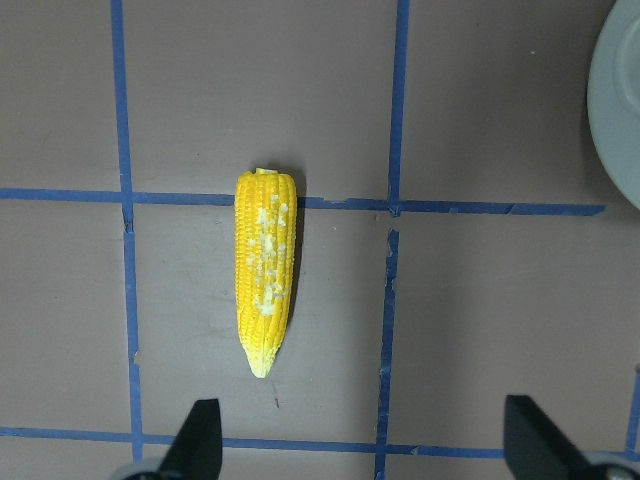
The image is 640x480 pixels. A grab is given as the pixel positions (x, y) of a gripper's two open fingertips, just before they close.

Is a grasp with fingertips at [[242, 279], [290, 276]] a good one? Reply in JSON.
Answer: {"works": false, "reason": "too_narrow"}

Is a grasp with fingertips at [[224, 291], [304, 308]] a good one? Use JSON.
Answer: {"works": true}

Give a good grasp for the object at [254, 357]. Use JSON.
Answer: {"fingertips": [[227, 272], [305, 276]]}

